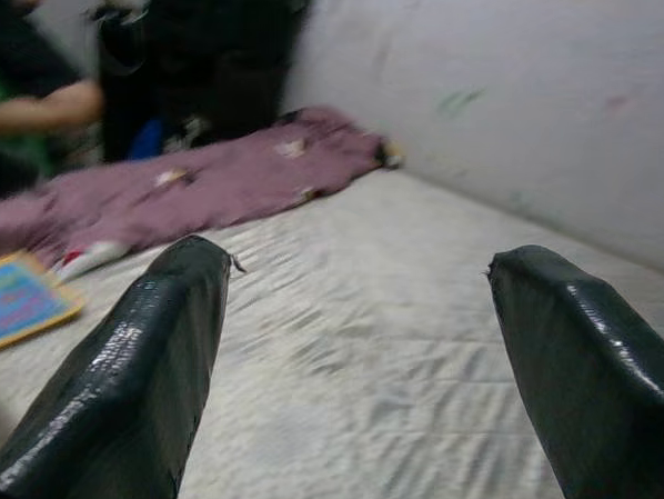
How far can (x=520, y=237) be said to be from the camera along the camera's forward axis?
4.044 ft

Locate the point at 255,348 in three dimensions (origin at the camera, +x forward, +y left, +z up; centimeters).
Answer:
(66.5, 11.2, -14.5)

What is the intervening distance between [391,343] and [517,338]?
2.147ft

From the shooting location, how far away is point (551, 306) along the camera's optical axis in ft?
0.254

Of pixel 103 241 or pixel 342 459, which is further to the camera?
pixel 103 241

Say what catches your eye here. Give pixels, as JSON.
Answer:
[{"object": "blanket", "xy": [229, 178]}]

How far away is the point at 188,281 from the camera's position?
7.4 cm

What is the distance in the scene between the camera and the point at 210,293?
0.280ft

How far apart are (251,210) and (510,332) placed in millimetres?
976

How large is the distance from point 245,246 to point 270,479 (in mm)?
511

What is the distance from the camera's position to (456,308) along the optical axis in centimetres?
85.9

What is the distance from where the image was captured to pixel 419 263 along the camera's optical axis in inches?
38.85

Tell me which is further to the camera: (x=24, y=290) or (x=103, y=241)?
(x=103, y=241)

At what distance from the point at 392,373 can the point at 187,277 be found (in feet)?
2.077

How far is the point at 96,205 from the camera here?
2.959ft

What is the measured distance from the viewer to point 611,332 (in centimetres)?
6.6

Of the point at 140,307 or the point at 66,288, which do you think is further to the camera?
the point at 66,288

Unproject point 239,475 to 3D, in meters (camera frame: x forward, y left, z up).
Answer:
(0.491, 0.100, -0.243)
